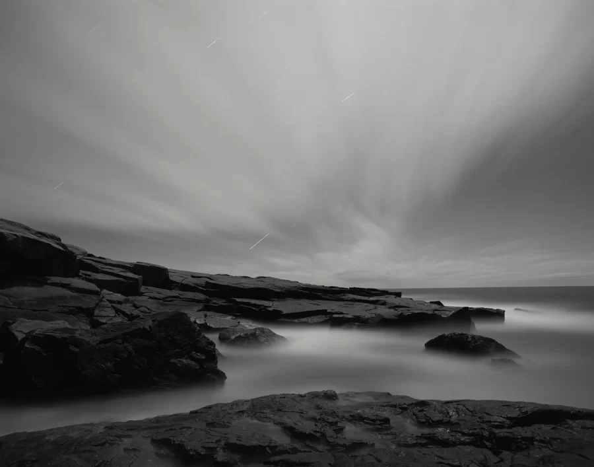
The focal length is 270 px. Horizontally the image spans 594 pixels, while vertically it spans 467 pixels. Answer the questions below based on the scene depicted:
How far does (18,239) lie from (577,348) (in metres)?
31.1

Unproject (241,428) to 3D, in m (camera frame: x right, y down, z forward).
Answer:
(-0.84, 2.94, 4.11)

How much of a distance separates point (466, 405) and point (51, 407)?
340 inches

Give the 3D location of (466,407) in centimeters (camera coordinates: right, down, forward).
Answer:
(292, 299, 469)

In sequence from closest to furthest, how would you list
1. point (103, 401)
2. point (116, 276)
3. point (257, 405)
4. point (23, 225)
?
point (257, 405)
point (103, 401)
point (23, 225)
point (116, 276)

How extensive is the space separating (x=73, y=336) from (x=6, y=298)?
715 cm

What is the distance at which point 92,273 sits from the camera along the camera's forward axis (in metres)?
19.1

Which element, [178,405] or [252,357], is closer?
[178,405]

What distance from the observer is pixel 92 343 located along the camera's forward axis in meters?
6.76

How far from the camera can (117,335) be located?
276 inches

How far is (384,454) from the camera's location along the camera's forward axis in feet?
11.4

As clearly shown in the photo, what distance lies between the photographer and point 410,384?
9.35m

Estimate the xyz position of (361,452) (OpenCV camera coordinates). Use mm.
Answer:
(856, 2915, 3621)

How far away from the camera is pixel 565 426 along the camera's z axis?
4.08 metres

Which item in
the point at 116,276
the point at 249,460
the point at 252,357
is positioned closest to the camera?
the point at 249,460

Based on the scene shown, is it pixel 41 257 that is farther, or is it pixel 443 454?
pixel 41 257

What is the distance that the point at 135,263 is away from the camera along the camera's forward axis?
23844 millimetres

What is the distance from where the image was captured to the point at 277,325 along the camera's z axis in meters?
20.7

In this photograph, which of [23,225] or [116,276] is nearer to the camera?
[23,225]

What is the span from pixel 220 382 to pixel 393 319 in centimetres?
1546

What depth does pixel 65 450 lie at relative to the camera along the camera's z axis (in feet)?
11.3

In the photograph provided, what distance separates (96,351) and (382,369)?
996 cm

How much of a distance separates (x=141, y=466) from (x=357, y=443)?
2744 millimetres
